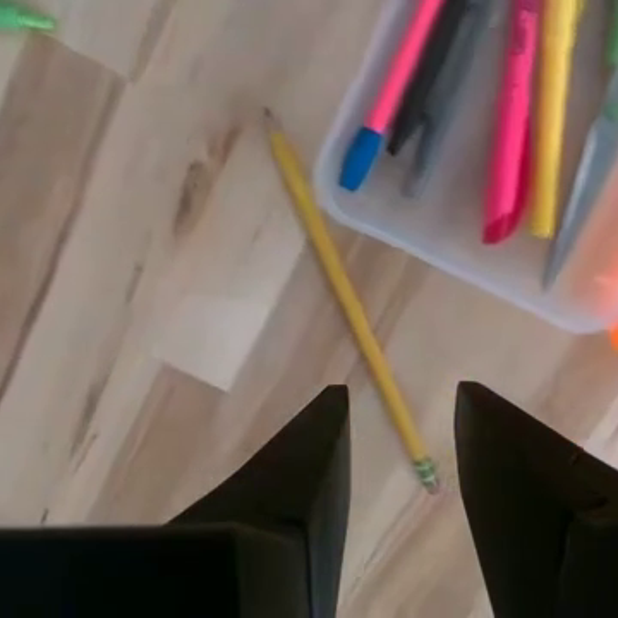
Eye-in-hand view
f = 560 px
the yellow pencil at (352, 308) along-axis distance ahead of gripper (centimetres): 13.4
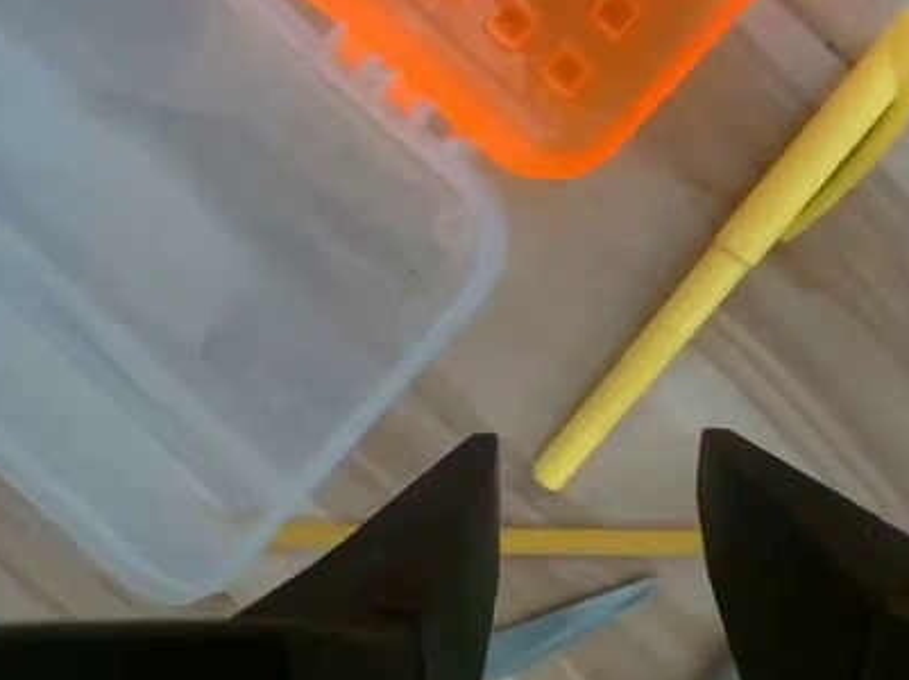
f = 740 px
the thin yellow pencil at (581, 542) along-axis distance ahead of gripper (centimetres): 7.1
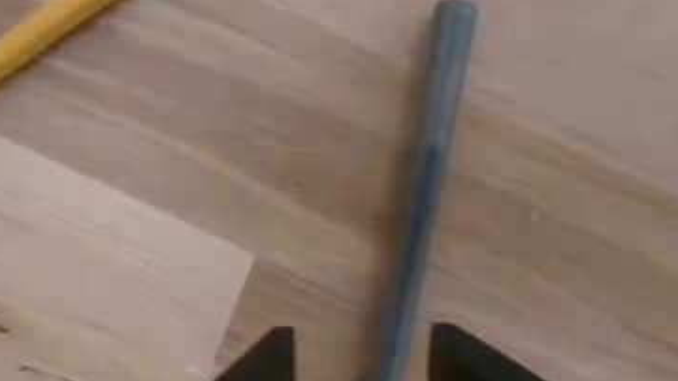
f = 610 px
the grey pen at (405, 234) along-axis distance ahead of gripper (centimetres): 2.9
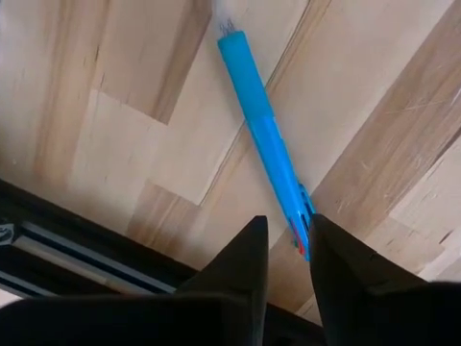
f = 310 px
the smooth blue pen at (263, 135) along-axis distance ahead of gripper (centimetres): 5.3
